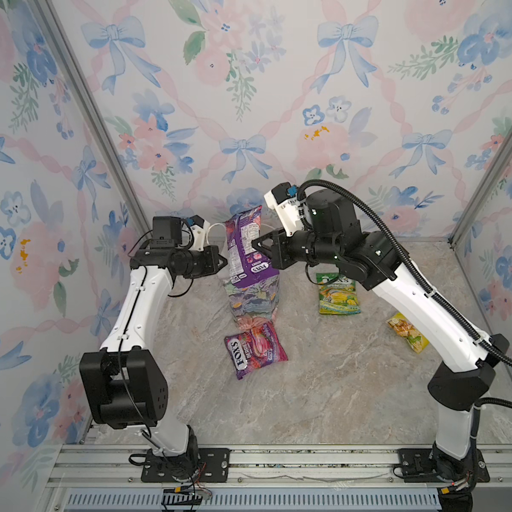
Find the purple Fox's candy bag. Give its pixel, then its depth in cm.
(257, 347), 91.2 cm
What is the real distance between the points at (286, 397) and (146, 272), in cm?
51.6
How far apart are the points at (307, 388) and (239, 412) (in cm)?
19.3
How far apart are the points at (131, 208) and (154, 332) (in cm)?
74.5
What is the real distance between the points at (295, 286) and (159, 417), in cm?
68.1
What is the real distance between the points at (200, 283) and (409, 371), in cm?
71.8
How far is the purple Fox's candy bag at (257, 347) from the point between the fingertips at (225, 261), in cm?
26.2
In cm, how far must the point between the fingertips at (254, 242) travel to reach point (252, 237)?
1.2
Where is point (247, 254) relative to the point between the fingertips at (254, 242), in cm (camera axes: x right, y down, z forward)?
-1.6, 2.2, 1.8
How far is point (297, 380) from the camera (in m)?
0.890
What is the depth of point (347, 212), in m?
0.482
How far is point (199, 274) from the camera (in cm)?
76.4
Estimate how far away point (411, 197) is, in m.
1.131
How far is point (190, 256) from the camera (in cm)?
71.9
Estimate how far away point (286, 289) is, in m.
1.087
